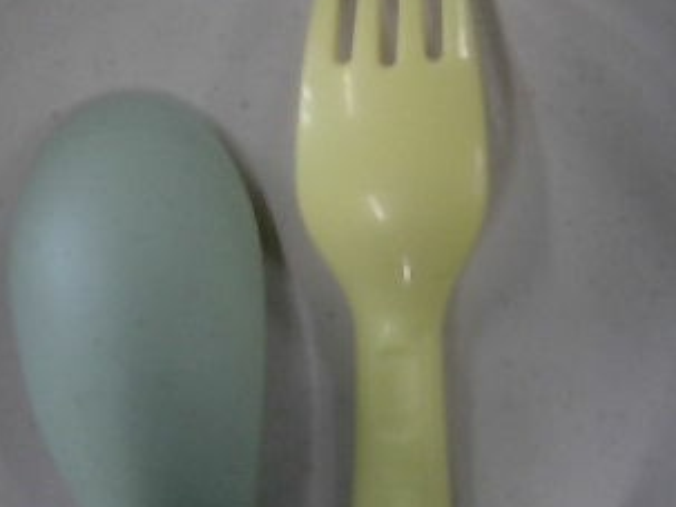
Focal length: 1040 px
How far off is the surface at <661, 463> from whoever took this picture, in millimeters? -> 154
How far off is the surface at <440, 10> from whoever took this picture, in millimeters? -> 143
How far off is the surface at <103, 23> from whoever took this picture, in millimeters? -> 150
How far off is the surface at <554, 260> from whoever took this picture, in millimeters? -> 154
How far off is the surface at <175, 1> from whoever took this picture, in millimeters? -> 150
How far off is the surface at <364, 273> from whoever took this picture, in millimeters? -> 142
